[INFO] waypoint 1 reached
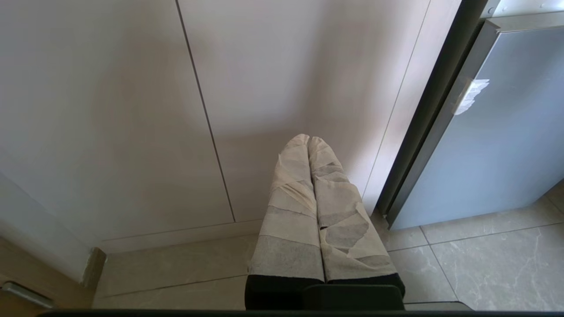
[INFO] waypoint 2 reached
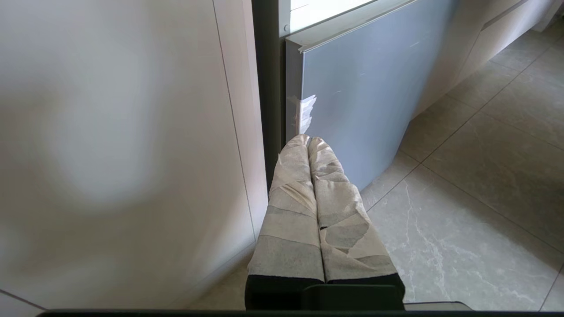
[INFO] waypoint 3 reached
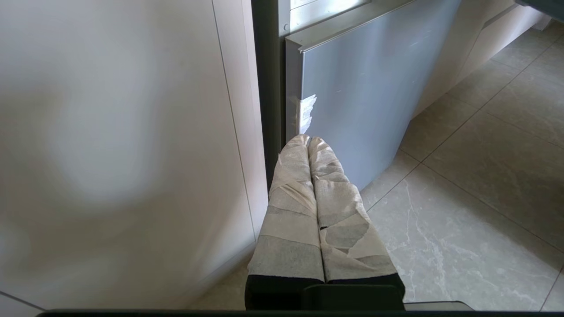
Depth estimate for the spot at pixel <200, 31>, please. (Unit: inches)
17
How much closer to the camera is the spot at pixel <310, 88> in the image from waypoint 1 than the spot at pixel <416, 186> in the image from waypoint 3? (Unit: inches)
25
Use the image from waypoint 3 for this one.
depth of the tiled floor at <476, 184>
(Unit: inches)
51
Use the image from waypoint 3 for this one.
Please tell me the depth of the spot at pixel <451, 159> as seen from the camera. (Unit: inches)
55
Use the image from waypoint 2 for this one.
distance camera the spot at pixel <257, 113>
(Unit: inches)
25
